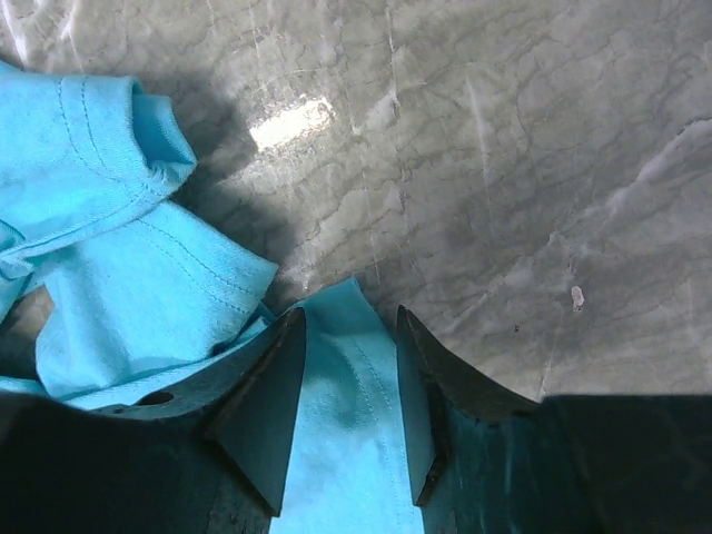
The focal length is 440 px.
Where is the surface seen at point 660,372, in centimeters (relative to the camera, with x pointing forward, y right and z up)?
(14.2, 9.7, -3.5)

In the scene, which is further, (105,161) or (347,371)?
(347,371)

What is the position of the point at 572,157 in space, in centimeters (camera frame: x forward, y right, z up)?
(12.3, 5.9, 3.1)

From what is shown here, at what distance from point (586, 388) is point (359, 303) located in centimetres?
8.3

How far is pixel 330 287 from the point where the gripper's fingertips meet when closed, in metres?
0.013

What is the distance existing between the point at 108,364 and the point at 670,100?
0.187 meters

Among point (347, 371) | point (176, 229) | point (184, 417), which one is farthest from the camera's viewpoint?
point (347, 371)

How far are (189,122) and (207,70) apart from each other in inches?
0.68

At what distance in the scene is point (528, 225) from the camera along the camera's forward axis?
132 millimetres

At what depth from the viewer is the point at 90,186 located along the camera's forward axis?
12.7 cm

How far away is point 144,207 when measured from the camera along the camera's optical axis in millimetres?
127

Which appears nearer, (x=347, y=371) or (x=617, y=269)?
(x=617, y=269)

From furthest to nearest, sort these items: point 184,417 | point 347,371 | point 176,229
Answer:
point 347,371
point 176,229
point 184,417

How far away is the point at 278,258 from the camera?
15.0 cm

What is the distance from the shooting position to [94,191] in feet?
0.424

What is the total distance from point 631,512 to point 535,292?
0.117 m

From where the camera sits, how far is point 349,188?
0.449 feet

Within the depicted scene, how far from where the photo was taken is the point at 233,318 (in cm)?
13.3

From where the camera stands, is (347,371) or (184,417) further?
(347,371)

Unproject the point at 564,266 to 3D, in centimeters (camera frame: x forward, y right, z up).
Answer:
(13.4, 6.2, 0.0)

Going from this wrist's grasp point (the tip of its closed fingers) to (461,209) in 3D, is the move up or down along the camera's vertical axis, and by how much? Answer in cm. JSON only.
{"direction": "up", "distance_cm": 3.5}

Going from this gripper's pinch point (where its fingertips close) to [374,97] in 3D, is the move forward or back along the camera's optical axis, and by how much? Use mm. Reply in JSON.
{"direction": "back", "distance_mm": 23}

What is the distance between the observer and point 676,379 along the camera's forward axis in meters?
0.142

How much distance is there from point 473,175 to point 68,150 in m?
0.112

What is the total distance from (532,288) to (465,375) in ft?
0.200

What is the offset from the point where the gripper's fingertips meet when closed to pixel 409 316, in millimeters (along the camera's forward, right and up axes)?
(-14, 19, 3)

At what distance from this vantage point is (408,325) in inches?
4.93
